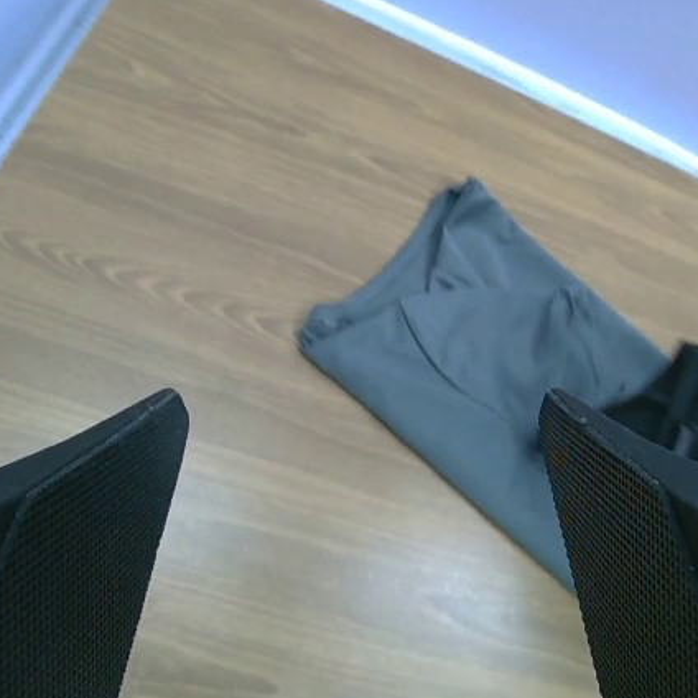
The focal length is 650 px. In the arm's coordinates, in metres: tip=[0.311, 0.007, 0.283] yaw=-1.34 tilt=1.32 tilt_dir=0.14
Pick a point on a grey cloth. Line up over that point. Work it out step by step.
Grey cloth: at (453, 343)
Going straight down, the gripper lands at: (227, 532)
Error right in the picture ≈ 0.150 m
Error up in the picture ≈ 0.139 m
Picture right, in the arm's axes = (cos(yaw), sin(yaw)) = (cos(-1.34), sin(-1.34)) = (0.229, -0.973)
Picture up, in the arm's axes = (-sin(yaw), cos(yaw)) = (0.973, 0.229)
Move = error right × picture right + error up × picture up = 0.150 × (0.229, -0.973) + 0.139 × (0.973, 0.229) = (0.170, -0.114) m
New position = tip + move = (0.311, 0.007) + (0.170, -0.114) = (0.481, -0.107) m
Length of the move = √(0.170² + (-0.114)²) = 0.205 m
Lined up before the move (within 0.02 m)? 0.205 ≥ 0.02, so no
